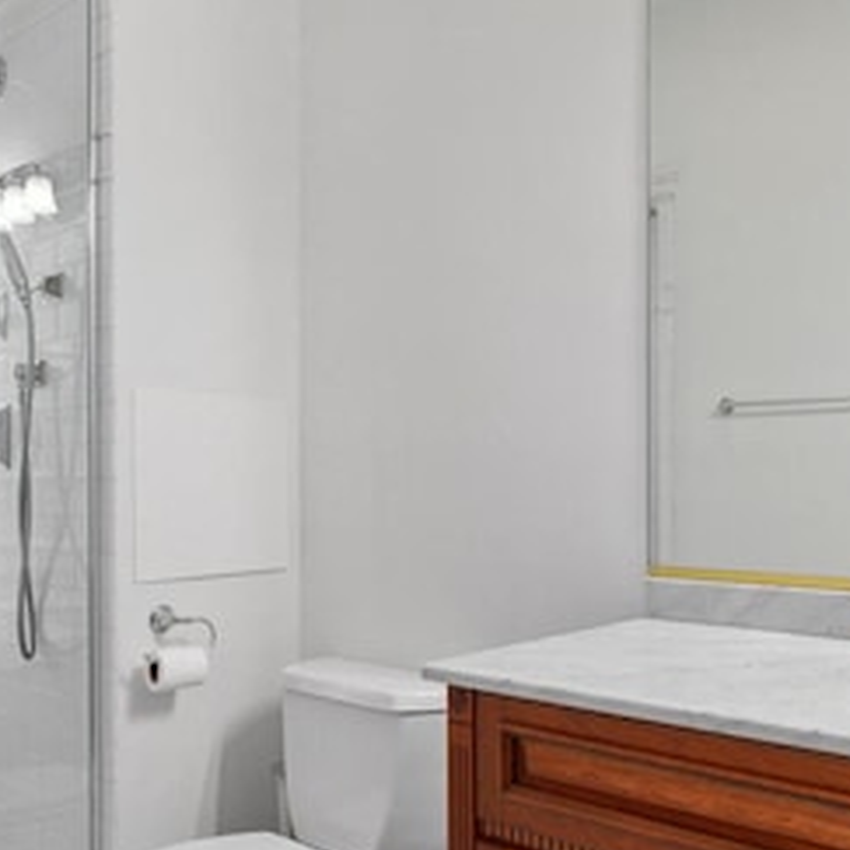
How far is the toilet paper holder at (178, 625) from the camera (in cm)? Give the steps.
Edges: (147, 622), (217, 628)
Actual span ~ 15.4 cm
Span in pixels = sqrt((217 - 147)**2 + (628 - 622)**2) = 70 px
Focal length ~ 1070 px
Distance from the camera = focal length * actual span / span in pixels = 1070 * 15.4 / 70 = 235.4 cm
